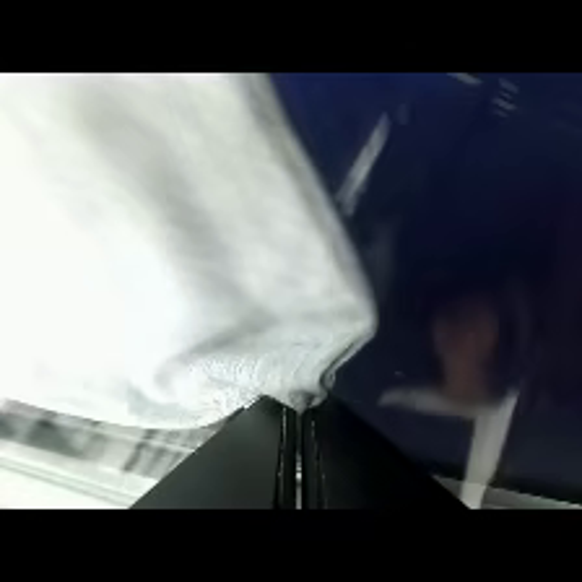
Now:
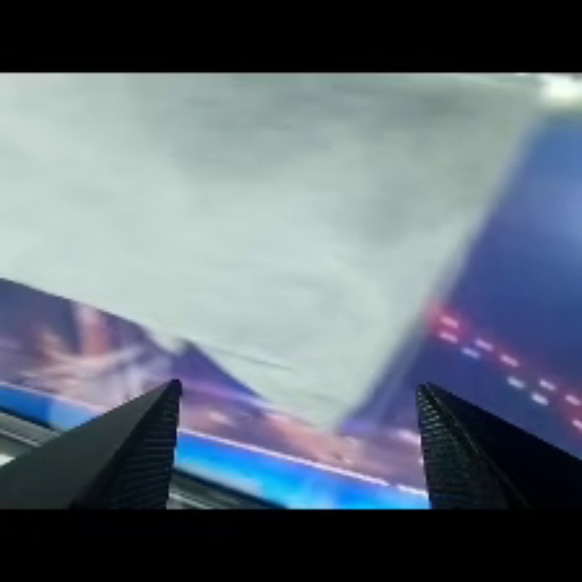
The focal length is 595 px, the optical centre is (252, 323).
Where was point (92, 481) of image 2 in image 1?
on the gripper
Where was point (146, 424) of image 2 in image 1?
on the gripper
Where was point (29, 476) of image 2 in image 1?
on the gripper
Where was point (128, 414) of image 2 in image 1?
on the gripper
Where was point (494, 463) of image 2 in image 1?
on the gripper
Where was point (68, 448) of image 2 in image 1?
on the gripper
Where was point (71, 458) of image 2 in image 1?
on the gripper
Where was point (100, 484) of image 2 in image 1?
on the gripper
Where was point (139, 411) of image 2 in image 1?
on the gripper
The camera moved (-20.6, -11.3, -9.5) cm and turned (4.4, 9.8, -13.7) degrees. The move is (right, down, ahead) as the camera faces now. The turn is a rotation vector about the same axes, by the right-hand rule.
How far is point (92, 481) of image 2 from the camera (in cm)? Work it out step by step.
Same point in image 1: it moves with the camera, so can't triangulate
Depth ~ 12.1 cm
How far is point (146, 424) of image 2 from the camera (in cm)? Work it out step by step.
Same point in image 1: it moves with the camera, so can't triangulate
Depth ~ 14.7 cm
